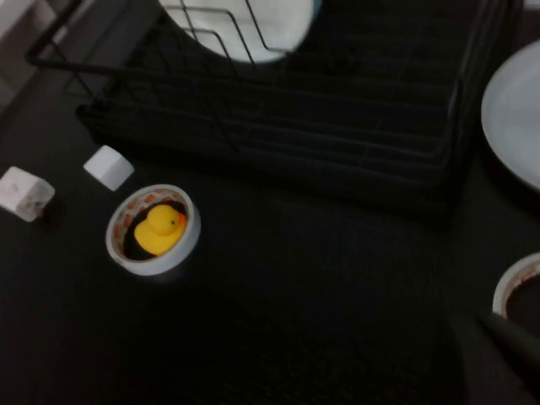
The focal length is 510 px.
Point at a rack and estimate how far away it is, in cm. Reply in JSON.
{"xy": [364, 114], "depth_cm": 49.7}
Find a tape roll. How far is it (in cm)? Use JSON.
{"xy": [526, 269], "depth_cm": 36.9}
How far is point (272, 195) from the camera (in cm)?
48.7
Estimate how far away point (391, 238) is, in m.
0.430
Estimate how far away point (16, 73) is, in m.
0.860
